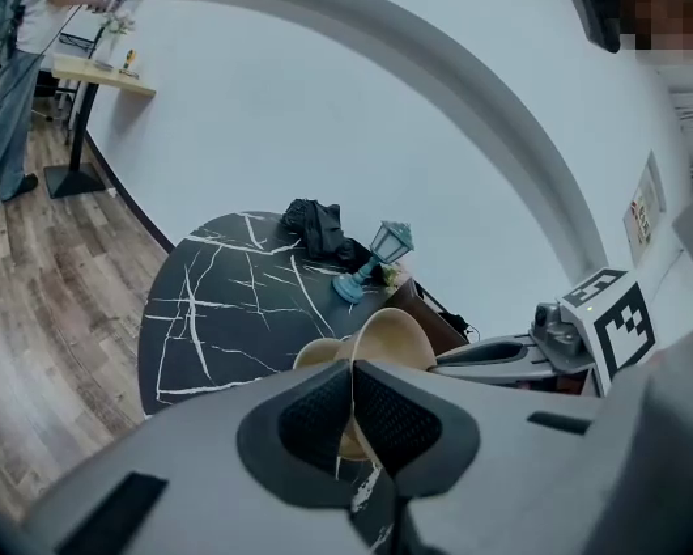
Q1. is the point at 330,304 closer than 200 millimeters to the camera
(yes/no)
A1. No

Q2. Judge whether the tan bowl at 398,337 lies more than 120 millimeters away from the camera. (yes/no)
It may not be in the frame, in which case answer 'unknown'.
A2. Yes

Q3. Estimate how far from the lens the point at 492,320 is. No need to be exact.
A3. Close to 810 millimeters.

